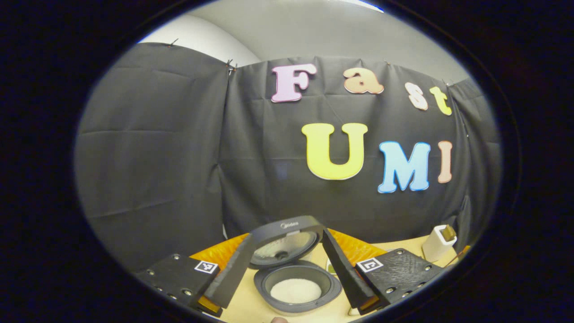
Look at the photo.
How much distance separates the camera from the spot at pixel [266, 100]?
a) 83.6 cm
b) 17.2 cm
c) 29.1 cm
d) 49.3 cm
a
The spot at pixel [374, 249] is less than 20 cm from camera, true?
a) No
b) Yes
b
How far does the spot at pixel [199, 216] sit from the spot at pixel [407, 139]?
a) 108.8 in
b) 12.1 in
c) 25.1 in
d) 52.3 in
d
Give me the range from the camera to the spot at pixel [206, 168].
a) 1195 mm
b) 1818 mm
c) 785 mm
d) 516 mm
c
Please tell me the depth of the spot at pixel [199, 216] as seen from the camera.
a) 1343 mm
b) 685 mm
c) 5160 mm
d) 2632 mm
b
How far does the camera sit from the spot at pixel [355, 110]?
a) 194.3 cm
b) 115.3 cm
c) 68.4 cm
c
